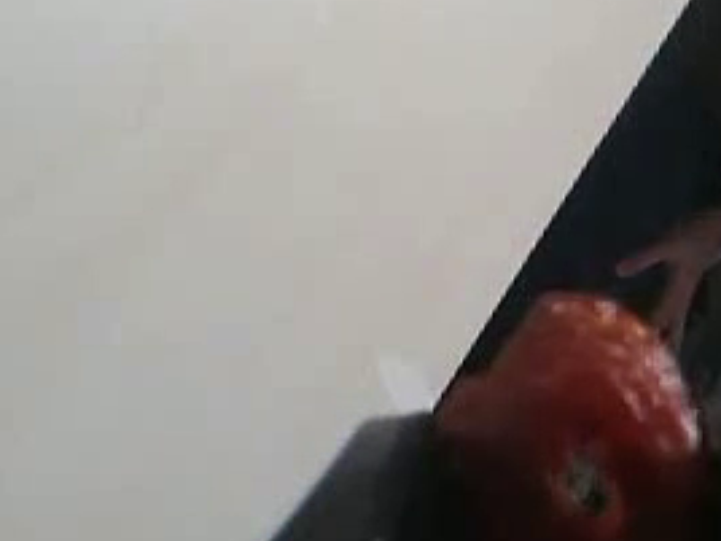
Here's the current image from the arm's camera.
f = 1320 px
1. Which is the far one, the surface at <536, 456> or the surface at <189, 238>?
surface at <189, 238>
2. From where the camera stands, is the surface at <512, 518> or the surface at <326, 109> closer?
surface at <512, 518>
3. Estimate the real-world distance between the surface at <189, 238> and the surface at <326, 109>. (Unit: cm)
8.4
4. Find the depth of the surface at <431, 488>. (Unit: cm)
11.1
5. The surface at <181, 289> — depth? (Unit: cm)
44.8
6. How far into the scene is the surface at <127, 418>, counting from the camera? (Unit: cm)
43.3
